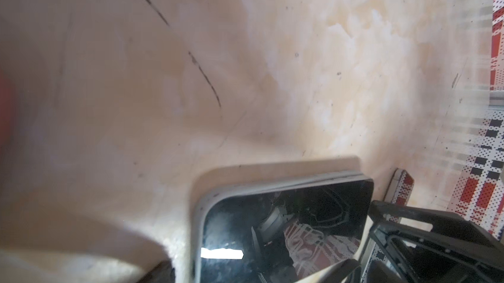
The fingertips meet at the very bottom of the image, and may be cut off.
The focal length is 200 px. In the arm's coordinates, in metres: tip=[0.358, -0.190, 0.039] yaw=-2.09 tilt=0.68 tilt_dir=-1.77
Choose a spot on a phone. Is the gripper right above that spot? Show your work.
Phone: pixel (274, 231)
Going straight down, the gripper lands at: (246, 251)
Error right in the image ~ 0.019 m
Error up in the image ~ 0.005 m
Image right, in the arm's axes = (cos(yaw), sin(yaw)) = (cos(-2.09), sin(-2.09)) = (-0.496, -0.868)
Image up, in the arm's axes = (-sin(yaw), cos(yaw)) = (0.868, -0.496)
Move = error right * image right + error up * image up = 0.019 * (-0.496, -0.868) + 0.005 * (0.868, -0.496) = (-0.005, -0.019) m
Goal = tip + move = (0.358, -0.190) + (-0.005, -0.019) = (0.353, -0.209) m
Distance to move = sqrt((-0.005)**2 + (-0.019)**2) = 0.01965 m
Lined up (within 0.02 m)? 0.01965 < 0.02, so yes
